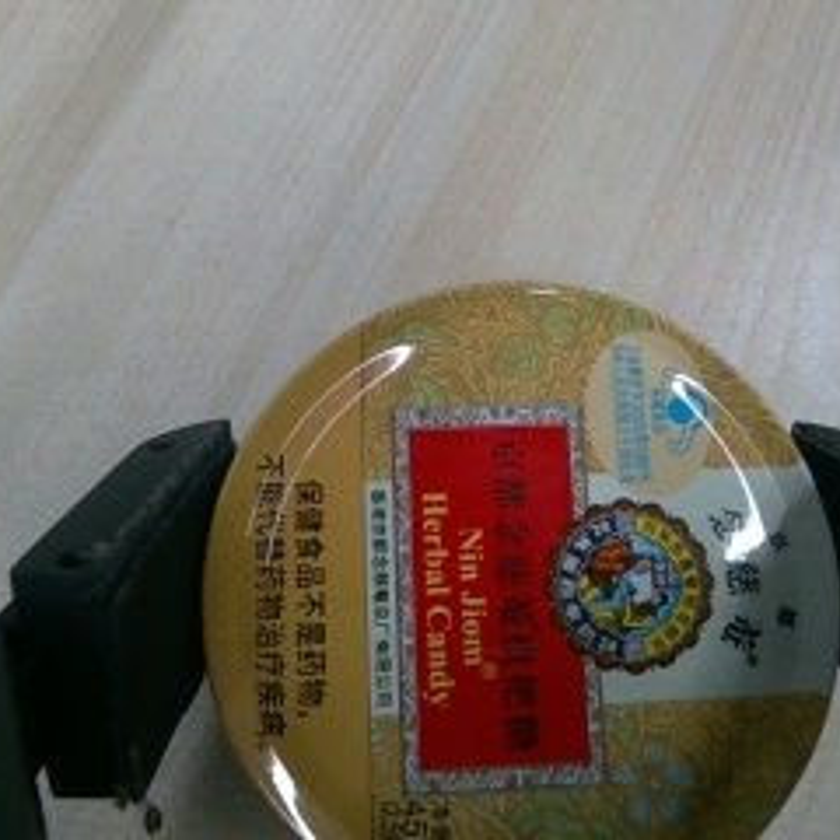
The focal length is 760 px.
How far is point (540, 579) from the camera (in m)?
0.072
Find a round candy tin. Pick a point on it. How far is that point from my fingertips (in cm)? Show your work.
Where the fingertips would meet: at (506, 470), depth ~ 11.4 cm
Round candy tin: at (519, 579), depth ~ 7.2 cm
Ahead = object depth - fingertip depth = 7.2 - 11.4 = -4.2 cm
Right of the fingertips ~ -0.2 cm
Down from the fingertips ~ 0.7 cm
Total distance = sqrt(ahead**2 + right**2 + down**2) = sqrt((-4.2)**2 + (-0.2)**2 + 0.7**2) = 4.3 cm
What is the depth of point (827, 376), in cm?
11.5
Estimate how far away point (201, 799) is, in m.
0.100
